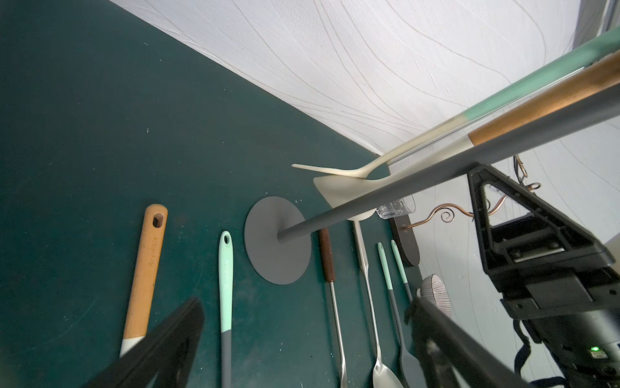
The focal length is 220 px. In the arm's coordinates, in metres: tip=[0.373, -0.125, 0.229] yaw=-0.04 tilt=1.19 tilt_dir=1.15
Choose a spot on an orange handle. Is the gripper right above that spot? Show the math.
Orange handle: pixel (156, 214)
Going straight down, the gripper lands at: (168, 325)
Error right in the picture: about -0.047 m
Error up in the picture: about 0.100 m
Picture right, in the arm's axes = (cos(yaw), sin(yaw)) = (cos(-0.04), sin(-0.04)) = (0.999, -0.040)
Picture up, in the arm's axes = (-sin(yaw), cos(yaw)) = (0.040, 0.999)
Move = error right * picture right + error up * picture up = -0.047 * (0.999, -0.040) + 0.100 * (0.040, 0.999) = (-0.043, 0.102) m
New position = tip + move = (0.373, -0.125) + (-0.043, 0.102) = (0.330, -0.023) m
Distance to move = sqrt((-0.043)^2 + 0.102^2) = 0.111 m
Lined up (within 0.02 m)? 0.111 >= 0.02, so no
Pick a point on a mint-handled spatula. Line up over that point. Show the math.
Mint-handled spatula: pixel (224, 260)
Going straight down, the gripper lands at: (168, 325)
Error right in the picture: about 0.044 m
Error up in the picture: about 0.069 m
Picture right, in the arm's axes = (cos(yaw), sin(yaw)) = (cos(-0.04), sin(-0.04)) = (0.999, -0.040)
Picture up, in the arm's axes = (-sin(yaw), cos(yaw)) = (0.040, 0.999)
Move = error right * picture right + error up * picture up = 0.044 * (0.999, -0.040) + 0.069 * (0.040, 0.999) = (0.047, 0.067) m
New position = tip + move = (0.373, -0.125) + (0.047, 0.067) = (0.420, -0.058) m
Distance to move = sqrt(0.047^2 + 0.067^2) = 0.082 m
Lined up to begin with (within 0.02 m)? 0.082 >= 0.02, so no
